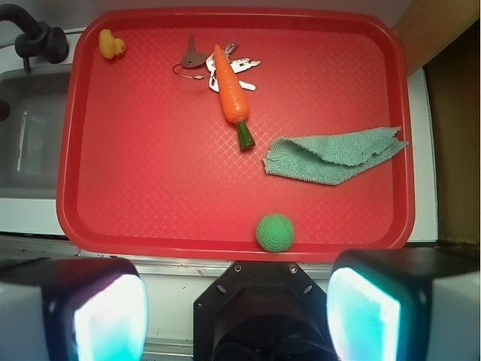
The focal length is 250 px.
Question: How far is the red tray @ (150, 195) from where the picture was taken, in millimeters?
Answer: The red tray @ (150, 195) sits about 291 millimeters away.

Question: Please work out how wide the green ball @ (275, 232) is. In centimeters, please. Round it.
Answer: My estimate is 4 centimeters.

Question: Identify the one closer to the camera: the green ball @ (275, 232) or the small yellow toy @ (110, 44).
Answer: Looks like the green ball.

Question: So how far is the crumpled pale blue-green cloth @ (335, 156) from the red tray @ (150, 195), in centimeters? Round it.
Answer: It's about 22 centimeters.

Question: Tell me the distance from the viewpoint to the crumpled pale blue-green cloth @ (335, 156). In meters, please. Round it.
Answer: It's about 0.28 meters away.

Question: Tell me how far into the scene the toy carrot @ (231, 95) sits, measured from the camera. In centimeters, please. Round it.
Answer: Roughly 28 centimeters from the viewpoint.

